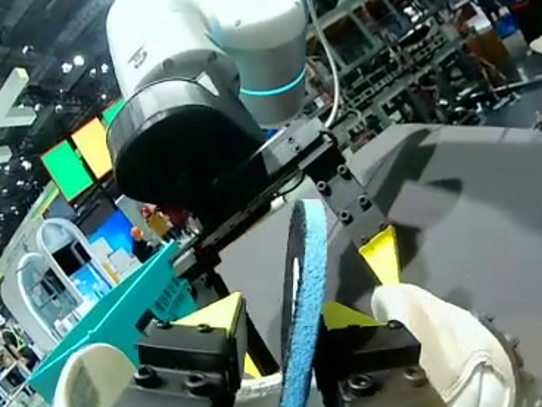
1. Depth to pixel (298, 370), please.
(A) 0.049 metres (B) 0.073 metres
B
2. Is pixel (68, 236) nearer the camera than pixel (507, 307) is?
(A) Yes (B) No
B
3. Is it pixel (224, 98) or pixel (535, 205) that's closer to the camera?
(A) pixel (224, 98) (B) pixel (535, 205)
A
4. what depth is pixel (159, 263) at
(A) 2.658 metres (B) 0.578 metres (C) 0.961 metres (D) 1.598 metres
B
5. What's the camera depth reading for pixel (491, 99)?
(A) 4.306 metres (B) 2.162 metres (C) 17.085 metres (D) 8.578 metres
B
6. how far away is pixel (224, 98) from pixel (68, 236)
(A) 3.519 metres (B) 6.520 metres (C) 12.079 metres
B
